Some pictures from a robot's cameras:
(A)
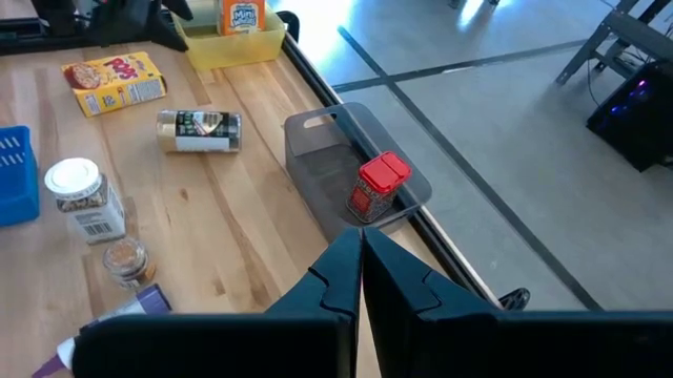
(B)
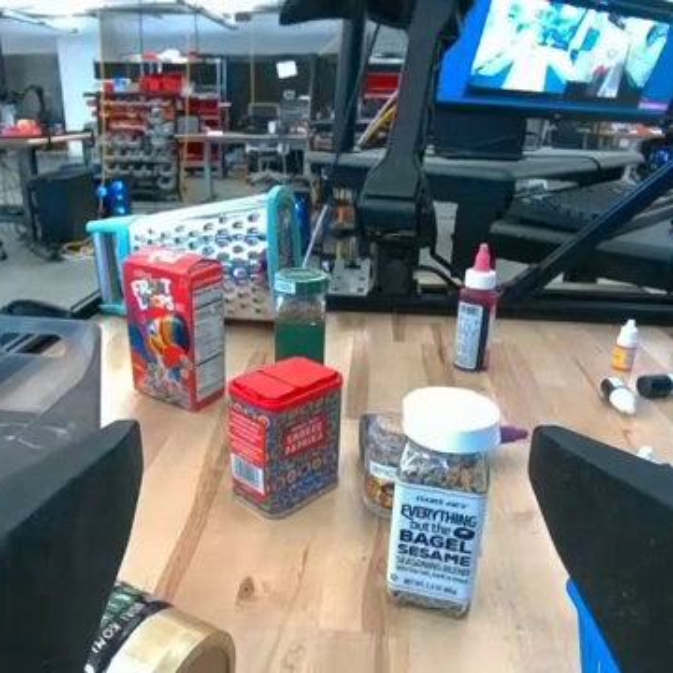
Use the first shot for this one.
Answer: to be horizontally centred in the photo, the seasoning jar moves right.
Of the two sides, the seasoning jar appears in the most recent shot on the right.
